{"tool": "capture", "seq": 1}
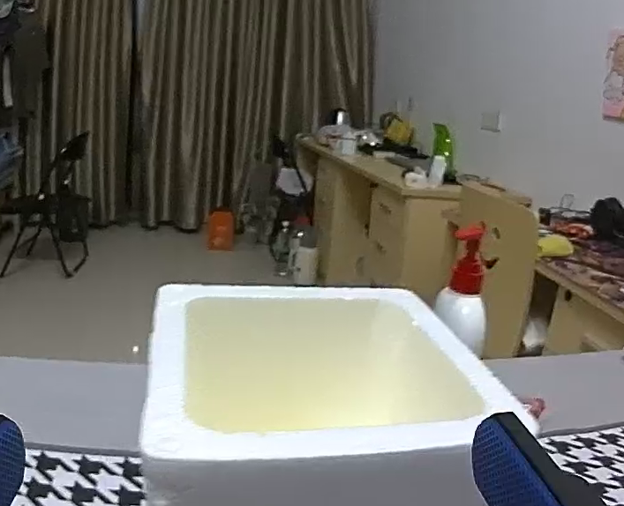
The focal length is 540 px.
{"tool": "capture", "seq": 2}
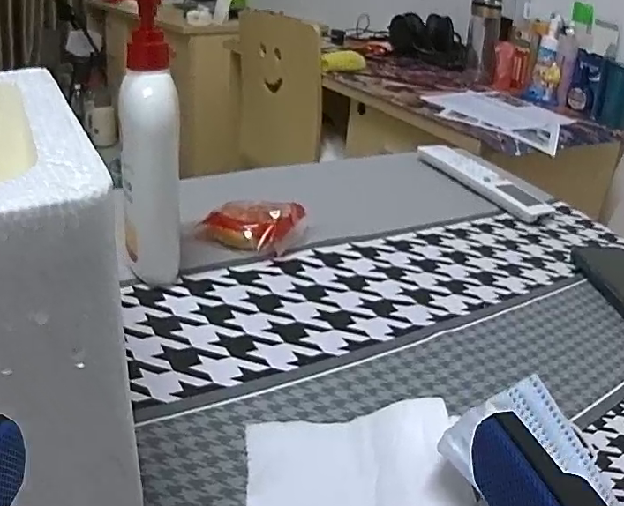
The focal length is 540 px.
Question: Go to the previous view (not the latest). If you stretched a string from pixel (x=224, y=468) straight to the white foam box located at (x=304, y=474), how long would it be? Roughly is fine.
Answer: approximately 31 mm

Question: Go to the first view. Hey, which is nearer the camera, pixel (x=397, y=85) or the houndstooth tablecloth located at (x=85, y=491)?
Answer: the houndstooth tablecloth located at (x=85, y=491)

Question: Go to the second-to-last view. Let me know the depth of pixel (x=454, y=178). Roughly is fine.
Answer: approximately 2222 mm

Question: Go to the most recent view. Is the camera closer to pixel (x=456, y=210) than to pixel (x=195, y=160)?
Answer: yes

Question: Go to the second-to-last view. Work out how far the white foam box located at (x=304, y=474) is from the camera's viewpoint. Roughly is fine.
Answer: approximately 197 mm

